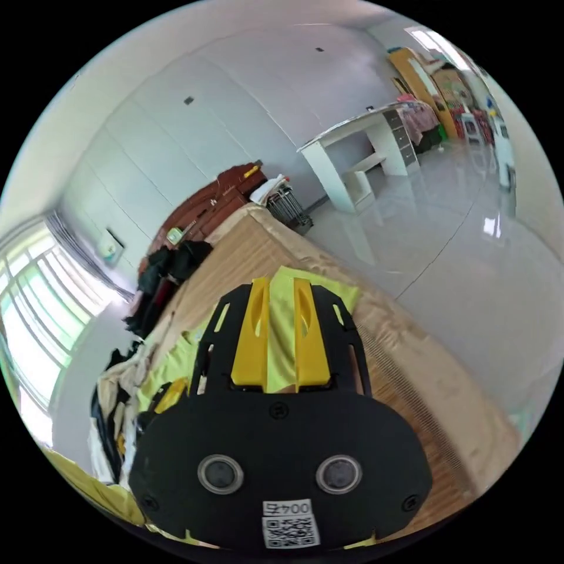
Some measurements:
(1) Along the viewing direction, how far away is the spot at column 235, row 204? Answer in cm. No need to be exact. Use a full sentence.
Solution: From where the picture was taken, the spot at column 235, row 204 is about 172 cm away.
(2) closest to cam between the spot at column 331, row 369 and the spot at column 160, row 168? Use a full sentence.
Solution: Between the spot at column 331, row 369 and the spot at column 160, row 168, the one more in the foreground is the spot at column 331, row 369.
(3) Please give distance of the spot at column 331, row 369 from the spot at column 354, row 155. Answer in cm. No need to be exact. Use a full sentence.
Solution: As the crow flies, the spot at column 331, row 369 to the spot at column 354, row 155 is 293 cm.
(4) Camera-to-spot at column 234, row 188 range? Answer in cm. No need to be exact. Use a full sentence.
Solution: The distance between the lens and the spot at column 234, row 188 is 167 cm.
(5) what depth is the spot at column 174, row 227 at
Answer in cm. No need to be exact. Use a full sentence.
Solution: The picture puts the spot at column 174, row 227 at a depth of 182 cm.
(6) Say how far the spot at column 160, row 168 is from the spot at column 235, row 204. Answer in cm. No need to be exact. Use a full sentence.
Solution: The Euclidean distance from the spot at column 160, row 168 to the spot at column 235, row 204 measures 123 cm.
